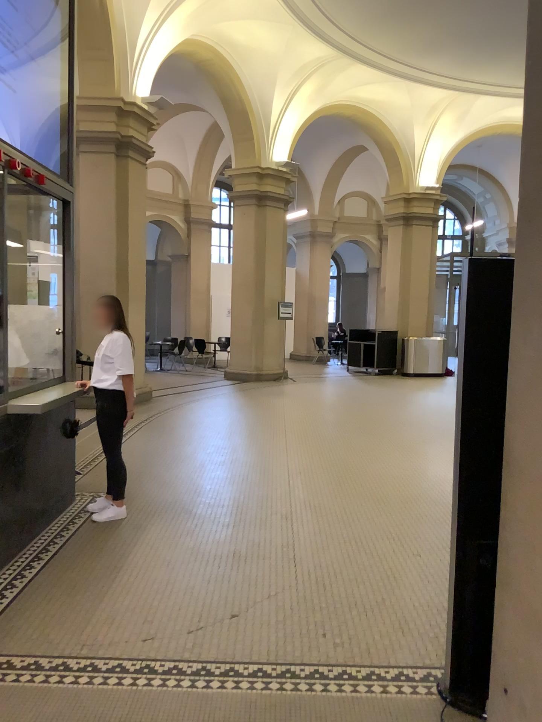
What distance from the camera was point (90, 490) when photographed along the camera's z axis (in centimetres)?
484

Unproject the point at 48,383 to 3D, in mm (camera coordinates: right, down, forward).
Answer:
(-1694, 187, 4543)

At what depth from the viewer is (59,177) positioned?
443cm

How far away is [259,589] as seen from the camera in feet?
11.3

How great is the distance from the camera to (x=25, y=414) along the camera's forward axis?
149 inches

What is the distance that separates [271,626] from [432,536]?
170 cm

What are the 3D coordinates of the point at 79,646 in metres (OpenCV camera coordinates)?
(-0.90, 1.34, 2.80)

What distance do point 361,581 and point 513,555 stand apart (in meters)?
2.04

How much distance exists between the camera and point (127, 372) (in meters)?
4.38

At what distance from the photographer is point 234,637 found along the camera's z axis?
2924mm

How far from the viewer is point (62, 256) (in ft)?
15.1

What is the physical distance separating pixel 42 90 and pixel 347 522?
3694 millimetres

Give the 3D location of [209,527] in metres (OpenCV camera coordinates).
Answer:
(-0.46, 1.21, 4.33)

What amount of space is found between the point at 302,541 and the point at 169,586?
3.46 feet

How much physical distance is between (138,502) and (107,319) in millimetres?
1498

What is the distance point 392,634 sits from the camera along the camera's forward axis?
2.99 metres

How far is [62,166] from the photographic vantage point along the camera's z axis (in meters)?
4.48

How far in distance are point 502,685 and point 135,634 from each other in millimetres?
1798
